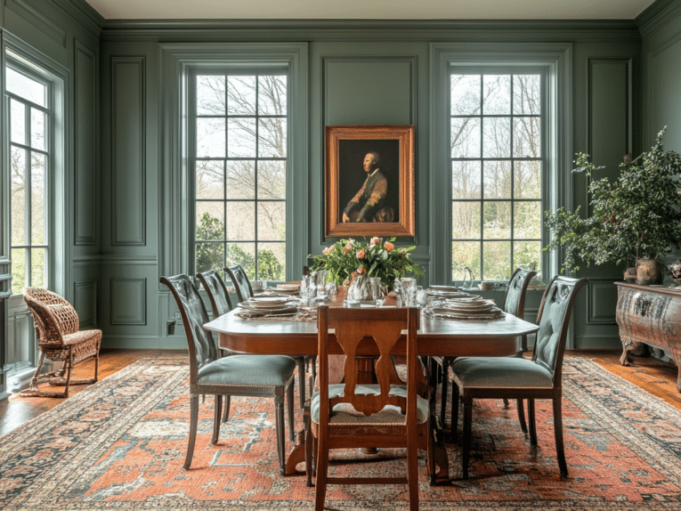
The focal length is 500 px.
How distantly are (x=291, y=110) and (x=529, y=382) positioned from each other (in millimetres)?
3966

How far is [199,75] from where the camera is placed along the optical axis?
5625mm

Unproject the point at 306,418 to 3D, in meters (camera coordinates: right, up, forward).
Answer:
(-0.15, -0.76, 2.33)

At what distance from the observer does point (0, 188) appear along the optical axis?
389 centimetres

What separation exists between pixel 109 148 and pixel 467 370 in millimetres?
4616

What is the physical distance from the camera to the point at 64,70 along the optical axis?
4.88 meters

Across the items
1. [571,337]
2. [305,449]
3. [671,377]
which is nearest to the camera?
[305,449]

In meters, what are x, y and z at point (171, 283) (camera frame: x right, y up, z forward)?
(-0.85, -0.14, 2.58)

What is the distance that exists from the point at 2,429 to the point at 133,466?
1138 millimetres

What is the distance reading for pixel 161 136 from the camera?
5.45 m

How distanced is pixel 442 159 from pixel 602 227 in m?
1.73

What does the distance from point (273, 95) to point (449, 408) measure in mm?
3811

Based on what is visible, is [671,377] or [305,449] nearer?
[305,449]

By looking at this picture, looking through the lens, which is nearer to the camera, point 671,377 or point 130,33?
point 671,377

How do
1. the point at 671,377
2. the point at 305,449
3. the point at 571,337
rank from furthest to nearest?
the point at 571,337, the point at 671,377, the point at 305,449

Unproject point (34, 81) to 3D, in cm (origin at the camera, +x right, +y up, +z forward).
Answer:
(-273, 156, 464)

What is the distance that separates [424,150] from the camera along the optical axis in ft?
17.3

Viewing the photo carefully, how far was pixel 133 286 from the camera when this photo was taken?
18.0 ft

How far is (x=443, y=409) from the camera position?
3.06 metres

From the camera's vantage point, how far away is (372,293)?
2.92m

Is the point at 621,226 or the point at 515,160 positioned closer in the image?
the point at 621,226

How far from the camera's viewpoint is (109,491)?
7.54ft

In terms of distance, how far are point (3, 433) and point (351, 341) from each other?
243 centimetres
